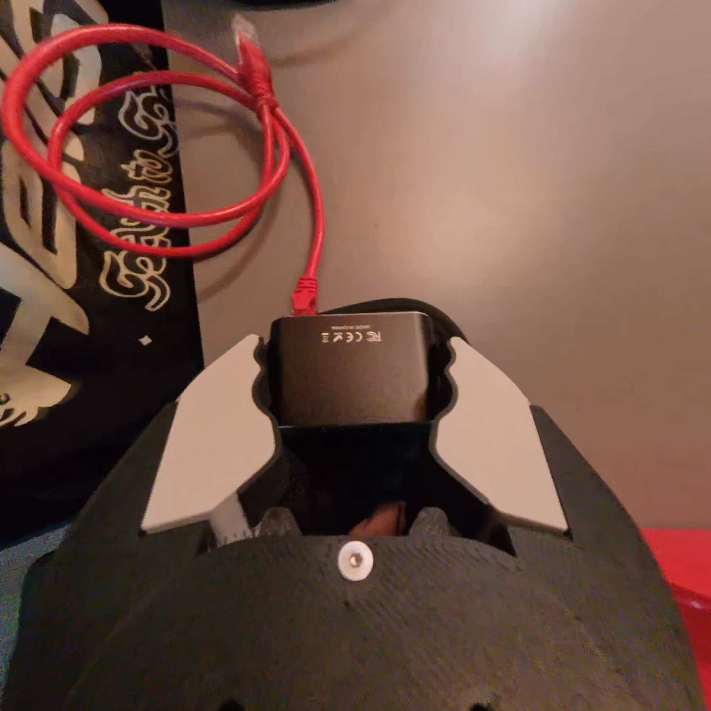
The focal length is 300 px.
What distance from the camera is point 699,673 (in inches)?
5.82

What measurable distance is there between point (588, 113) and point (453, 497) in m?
0.281

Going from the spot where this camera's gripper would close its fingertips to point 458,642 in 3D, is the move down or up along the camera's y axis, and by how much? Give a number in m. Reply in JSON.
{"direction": "down", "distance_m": 0.048}

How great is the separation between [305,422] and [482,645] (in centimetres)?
8.3

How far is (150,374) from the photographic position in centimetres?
20.3

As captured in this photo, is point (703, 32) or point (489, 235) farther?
point (703, 32)

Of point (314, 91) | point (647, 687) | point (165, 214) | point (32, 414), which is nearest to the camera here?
point (647, 687)

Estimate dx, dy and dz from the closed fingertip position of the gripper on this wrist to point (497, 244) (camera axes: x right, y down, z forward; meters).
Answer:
(0.090, -0.062, 0.044)

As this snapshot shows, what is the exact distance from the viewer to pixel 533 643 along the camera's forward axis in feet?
0.136

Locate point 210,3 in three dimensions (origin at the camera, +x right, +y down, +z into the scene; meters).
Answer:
(-0.104, -0.253, 0.214)

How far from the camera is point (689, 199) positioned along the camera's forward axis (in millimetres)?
197

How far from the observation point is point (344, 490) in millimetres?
148

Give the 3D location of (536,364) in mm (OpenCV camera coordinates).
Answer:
(107, 6, 177)

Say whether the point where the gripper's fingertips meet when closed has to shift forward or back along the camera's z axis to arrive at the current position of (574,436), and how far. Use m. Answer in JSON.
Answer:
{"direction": "forward", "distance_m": 0.025}

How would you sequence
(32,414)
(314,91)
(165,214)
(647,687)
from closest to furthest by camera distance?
(647,687) → (165,214) → (32,414) → (314,91)

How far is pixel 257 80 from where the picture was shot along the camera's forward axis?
174mm

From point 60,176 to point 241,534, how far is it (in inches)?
6.76

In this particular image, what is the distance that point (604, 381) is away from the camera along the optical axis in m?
0.176

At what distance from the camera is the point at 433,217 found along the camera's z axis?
0.191 metres

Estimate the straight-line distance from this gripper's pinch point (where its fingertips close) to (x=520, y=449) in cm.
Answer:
8.7

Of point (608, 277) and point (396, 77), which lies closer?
point (608, 277)

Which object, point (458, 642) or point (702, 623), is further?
point (702, 623)

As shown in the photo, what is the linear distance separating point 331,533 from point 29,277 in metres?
0.199

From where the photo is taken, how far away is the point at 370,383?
0.390 ft

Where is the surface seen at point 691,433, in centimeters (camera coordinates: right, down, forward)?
(19.4, 4.5, 17.2)

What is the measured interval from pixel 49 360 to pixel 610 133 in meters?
0.381

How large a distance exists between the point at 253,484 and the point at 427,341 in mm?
87
